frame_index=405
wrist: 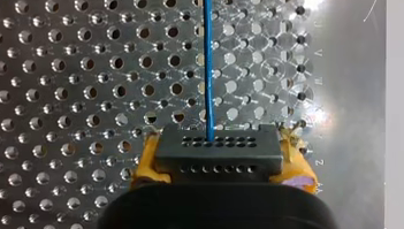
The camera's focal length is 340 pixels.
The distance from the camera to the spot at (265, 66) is 24.7 centimetres.
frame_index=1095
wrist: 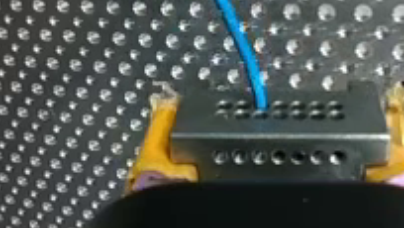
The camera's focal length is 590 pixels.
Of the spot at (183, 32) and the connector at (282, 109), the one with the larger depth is the spot at (183, 32).
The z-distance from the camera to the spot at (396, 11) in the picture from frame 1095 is 28.8 centimetres.
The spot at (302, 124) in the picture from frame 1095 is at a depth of 11.8 centimetres.
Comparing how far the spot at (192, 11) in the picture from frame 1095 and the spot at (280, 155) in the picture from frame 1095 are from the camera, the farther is the spot at (192, 11) in the picture from frame 1095.
